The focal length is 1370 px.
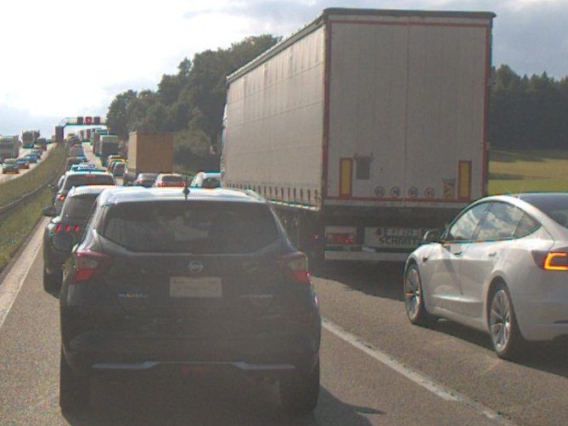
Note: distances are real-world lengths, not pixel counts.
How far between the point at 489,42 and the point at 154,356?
1382 centimetres

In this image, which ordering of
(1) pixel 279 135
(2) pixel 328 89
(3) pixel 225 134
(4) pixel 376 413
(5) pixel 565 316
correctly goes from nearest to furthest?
(4) pixel 376 413 < (5) pixel 565 316 < (2) pixel 328 89 < (1) pixel 279 135 < (3) pixel 225 134

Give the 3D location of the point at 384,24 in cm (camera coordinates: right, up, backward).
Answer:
(151, 274, -2117)

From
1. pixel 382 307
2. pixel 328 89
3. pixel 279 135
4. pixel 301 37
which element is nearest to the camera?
pixel 382 307

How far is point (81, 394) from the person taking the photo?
8.73 meters

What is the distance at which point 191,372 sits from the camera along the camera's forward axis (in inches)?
338

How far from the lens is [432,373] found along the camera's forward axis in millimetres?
11461

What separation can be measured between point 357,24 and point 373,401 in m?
12.0

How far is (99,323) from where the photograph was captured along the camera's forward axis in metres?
8.67

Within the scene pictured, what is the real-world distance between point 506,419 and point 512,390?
123 cm

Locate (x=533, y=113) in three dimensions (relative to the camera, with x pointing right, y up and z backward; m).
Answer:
(3.74, 1.45, -21.35)

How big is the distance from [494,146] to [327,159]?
2.69 metres

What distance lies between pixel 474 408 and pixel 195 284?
7.46ft

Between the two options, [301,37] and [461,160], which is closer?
[461,160]

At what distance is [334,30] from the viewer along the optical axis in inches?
828

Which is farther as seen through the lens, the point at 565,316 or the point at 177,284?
the point at 565,316

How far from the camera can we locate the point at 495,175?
70.4ft

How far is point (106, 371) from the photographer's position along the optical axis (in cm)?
871

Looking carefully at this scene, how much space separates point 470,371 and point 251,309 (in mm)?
3458

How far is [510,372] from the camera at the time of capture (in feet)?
38.0

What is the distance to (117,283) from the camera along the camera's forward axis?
874 centimetres

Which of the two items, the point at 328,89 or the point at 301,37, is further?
the point at 301,37

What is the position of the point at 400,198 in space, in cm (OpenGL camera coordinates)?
(174, 22, -2125)
